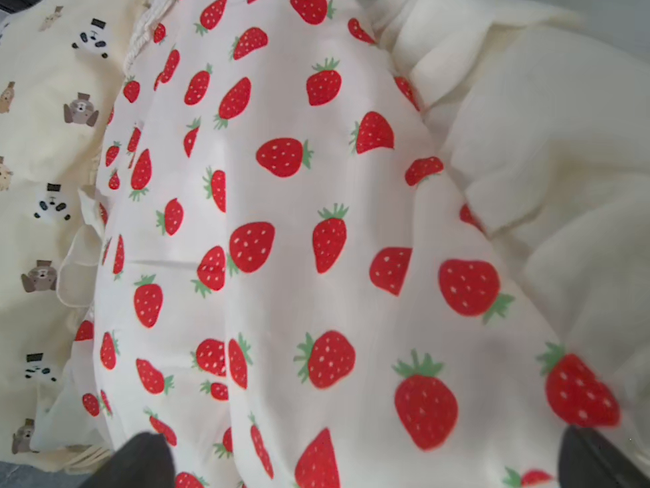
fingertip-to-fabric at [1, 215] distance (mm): 441
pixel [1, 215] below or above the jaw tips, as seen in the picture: above
